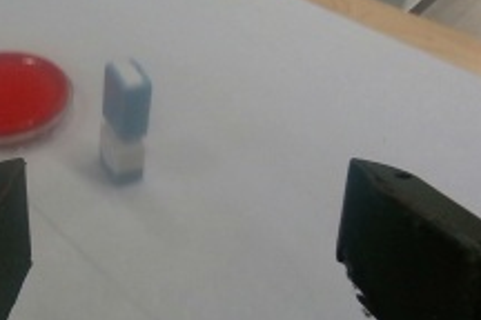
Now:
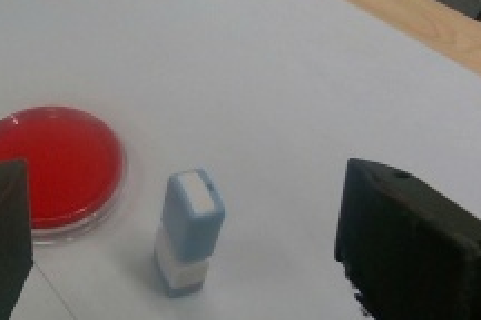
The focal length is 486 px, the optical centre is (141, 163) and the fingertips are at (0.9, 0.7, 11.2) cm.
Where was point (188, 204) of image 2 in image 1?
[121, 80]
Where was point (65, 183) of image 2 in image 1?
[17, 107]
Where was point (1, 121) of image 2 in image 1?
out of view
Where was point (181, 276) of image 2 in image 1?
[122, 159]
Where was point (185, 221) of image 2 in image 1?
[120, 94]
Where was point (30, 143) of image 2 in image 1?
out of view
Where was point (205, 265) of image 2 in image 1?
[143, 149]
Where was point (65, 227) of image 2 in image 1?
[16, 138]
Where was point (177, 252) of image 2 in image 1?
[117, 132]
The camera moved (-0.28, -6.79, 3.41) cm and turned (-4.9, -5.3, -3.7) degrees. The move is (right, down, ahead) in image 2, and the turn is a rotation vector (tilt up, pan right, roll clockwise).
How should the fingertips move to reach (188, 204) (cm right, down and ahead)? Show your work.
In image 1: (121, 80)
Lens distortion: small
Corrected for the turn = (121, 80) rotated by (4.9, 5.3, 3.7) degrees = (173, 37)
Disparity in y = 37 − 204 = -167 px
Pixels from centre = 37 − 163 = -126 px
Depth = (focal length × move down − pixels from centre × move ahead) / disparity = (486 × (-6.79) − (-126) × 3.41) / (-167) = (-3299.94 − (-429.66)) / (-167) = -2870.28 / (-167) = 17.2 cm
Right of the camera = (x − centre x) × depth / focal length = (188 − 141) × 17.2 / 486 = 1.7 cm
Down from the camera = (y − centre y) × depth / focal length = (204 − 163) × 17.2 / 486 = 1.5 cm
From the fingertips = (right, down, depth) − fingertips = (1.7, 1.5, 17.2) − (0.9, 0.7, 11.2) = (0.8, 0.8, 6.0) cm
Between the fingers? no
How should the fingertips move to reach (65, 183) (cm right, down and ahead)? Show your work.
In image 1: (17, 107)
Lens distortion: small
Corrected for the turn = (17, 107) rotated by (4.9, 5.3, 3.7) degrees = (68, 59)
Disparity in y = 59 − 183 = -124 px
Pixels from centre = 59 − 163 = -104 px
Depth = (focal length × move down − pixels from centre × move ahead) / disparity = (486 × (-6.79) − (-104) × 3.41) / (-124) = (-3299.94 − (-354.64)) / (-124) = -2945.3 / (-124) = 23.8 cm
Right of the camera = (x − centre x) × depth / focal length = (65 − 141) × 23.8 / 486 = -3.7 cm
Down from the camera = (y − centre y) × depth / focal length = (183 − 163) × 23.8 / 486 = 1.0 cm
From the fingertips = (right, down, depth) − fingertips = (-3.7, 1.0, 23.8) − (0.9, 0.7, 11.2) = (-4.6, 0.3, 12.6) cm
Between the fingers? no
